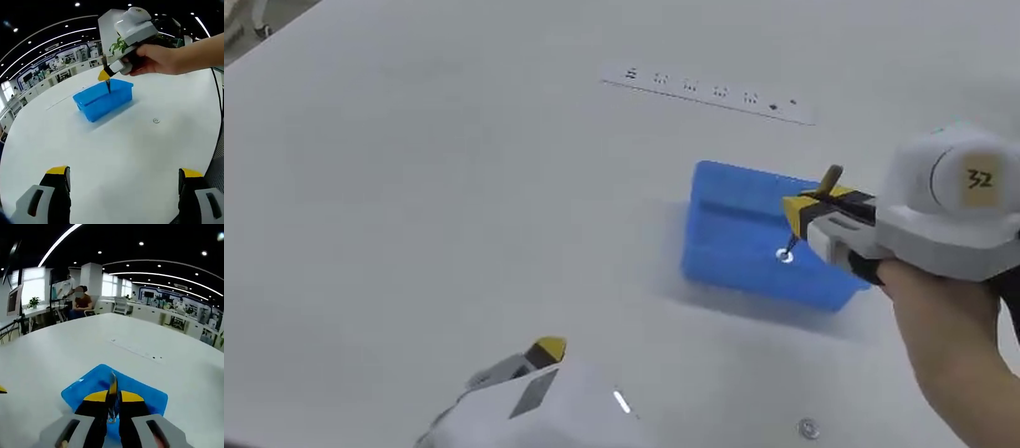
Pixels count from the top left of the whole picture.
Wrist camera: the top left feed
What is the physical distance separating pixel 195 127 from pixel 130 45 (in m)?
0.233

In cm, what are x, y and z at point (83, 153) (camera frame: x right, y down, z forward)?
(-6.4, 8.7, 19.3)

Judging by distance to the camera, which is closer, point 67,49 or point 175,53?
point 175,53

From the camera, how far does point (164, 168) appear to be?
0.422ft

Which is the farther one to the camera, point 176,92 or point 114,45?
point 114,45

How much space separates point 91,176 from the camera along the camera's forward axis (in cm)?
14.8

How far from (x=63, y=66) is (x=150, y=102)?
447.2 cm

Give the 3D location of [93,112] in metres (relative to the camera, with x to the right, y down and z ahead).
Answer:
(-0.047, 0.001, 0.251)

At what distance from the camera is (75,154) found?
0.194m

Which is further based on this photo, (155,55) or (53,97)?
(53,97)

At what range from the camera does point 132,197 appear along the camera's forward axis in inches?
4.14

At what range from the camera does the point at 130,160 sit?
0.159 m

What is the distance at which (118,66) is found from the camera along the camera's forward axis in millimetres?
183

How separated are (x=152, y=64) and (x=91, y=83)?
1.361 feet

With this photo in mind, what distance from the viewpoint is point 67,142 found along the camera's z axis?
0.224 m

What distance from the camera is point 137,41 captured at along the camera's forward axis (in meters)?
0.138

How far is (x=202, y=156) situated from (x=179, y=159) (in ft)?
0.185
